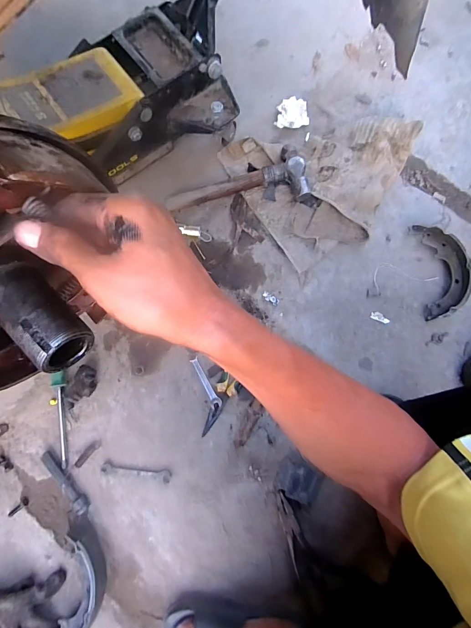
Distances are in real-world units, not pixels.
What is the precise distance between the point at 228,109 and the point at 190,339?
24.71 inches

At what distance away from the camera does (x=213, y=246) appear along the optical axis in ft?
2.315

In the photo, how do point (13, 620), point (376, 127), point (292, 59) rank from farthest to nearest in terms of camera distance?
point (292, 59), point (376, 127), point (13, 620)

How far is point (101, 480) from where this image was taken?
2.035 ft

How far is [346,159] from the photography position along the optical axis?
69.6 cm

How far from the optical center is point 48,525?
24.01 inches

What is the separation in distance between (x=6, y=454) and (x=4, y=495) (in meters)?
0.074

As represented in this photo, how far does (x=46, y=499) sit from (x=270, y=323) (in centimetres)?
54.7

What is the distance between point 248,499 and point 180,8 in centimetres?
93.5

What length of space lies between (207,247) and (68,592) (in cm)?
69.4

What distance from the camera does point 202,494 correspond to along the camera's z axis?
61.4cm

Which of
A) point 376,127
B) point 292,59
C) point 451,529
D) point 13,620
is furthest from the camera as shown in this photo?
point 292,59

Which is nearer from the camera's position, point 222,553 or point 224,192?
point 222,553

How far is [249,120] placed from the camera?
75.4 cm

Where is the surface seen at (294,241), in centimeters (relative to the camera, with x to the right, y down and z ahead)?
(12.5, -15.3, 69.1)

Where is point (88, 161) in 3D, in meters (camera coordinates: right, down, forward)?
(-0.114, -0.118, 0.252)

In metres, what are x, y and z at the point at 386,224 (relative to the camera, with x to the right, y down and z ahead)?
(0.331, -0.196, 0.711)

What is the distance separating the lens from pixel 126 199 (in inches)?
7.86

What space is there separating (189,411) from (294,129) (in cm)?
67.0

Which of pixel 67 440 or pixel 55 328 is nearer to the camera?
pixel 55 328

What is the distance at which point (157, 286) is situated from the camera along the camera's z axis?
0.646ft

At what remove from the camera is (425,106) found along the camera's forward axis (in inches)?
30.53

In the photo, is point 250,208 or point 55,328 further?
point 250,208
